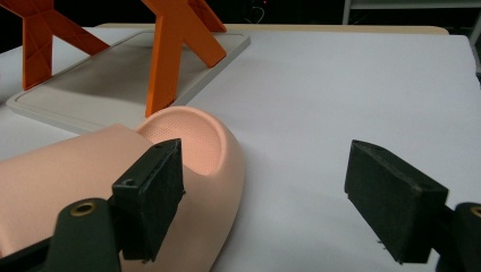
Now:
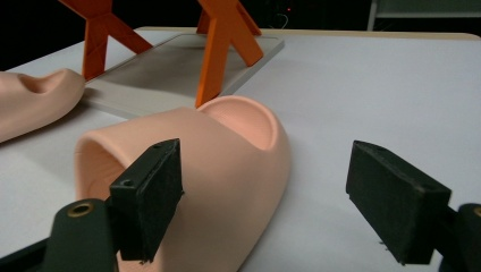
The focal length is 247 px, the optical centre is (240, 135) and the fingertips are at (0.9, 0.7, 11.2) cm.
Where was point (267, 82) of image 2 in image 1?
[229, 84]
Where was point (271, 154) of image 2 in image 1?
[218, 178]
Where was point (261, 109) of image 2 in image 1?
[210, 122]
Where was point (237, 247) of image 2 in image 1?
out of view
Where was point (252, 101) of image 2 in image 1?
[201, 112]
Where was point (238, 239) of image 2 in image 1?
out of view
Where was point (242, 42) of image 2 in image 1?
[198, 41]
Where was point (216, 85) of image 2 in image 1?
[169, 91]
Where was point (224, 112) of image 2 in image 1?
[172, 125]
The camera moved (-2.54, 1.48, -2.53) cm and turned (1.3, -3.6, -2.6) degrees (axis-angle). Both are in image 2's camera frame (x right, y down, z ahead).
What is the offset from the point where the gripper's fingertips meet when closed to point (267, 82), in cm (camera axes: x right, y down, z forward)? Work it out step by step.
Same point in image 1: (229, 84)
Lens distortion: small
With the camera's turn undone = (229, 84) rotated by (-1.3, 3.6, 2.6) degrees = (247, 90)
Shift in x = 247 - 267 = -20 px
Pixels from centre = 247 - 240 = 7 px
Depth = (focal length * move right - pixels from centre * move ahead) / shift = (247 * (-2.54) - 7 * (-2.53)) / (-20) = (-627.38 - (-17.71)) / (-20) = -609.67 / (-20) = 30.5 cm
Right of the camera = (x - centre x) * depth / focal length = (267 - 240) * 30.5 / 247 = 3.3 cm
Down from the camera = (y - centre y) * depth / focal length = (82 - 135) * 30.5 / 247 = -6.5 cm
Offset = (right, down, depth) - fingertips = (3.3, -6.5, 30.5) - (0.9, 0.7, 11.2) = (2.4, -7.2, 19.3) cm
Between the fingers? no
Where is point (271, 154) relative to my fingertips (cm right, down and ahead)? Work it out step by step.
Same point in image 1: (218, 178)
Lens distortion: small
With the camera's turn undone = (218, 178) rotated by (-1.3, 3.6, 2.6) degrees = (231, 183)
Shift in x = 231 - 271 = -40 px
Pixels from centre = 231 - 240 = -9 px
Depth = (focal length * move right - pixels from centre * move ahead) / shift = (247 * (-2.54) - (-9) * (-2.53)) / (-40) = (-627.38 - 22.77) / (-40) = -650.15 / (-40) = 16.3 cm
Right of the camera = (x - centre x) * depth / focal length = (271 - 240) * 16.3 / 247 = 2.0 cm
Down from the camera = (y - centre y) * depth / focal length = (154 - 135) * 16.3 / 247 = 1.3 cm
Offset = (right, down, depth) - fingertips = (2.0, 1.3, 16.3) - (0.9, 0.7, 11.2) = (1.1, 0.6, 5.1) cm
Between the fingers? no
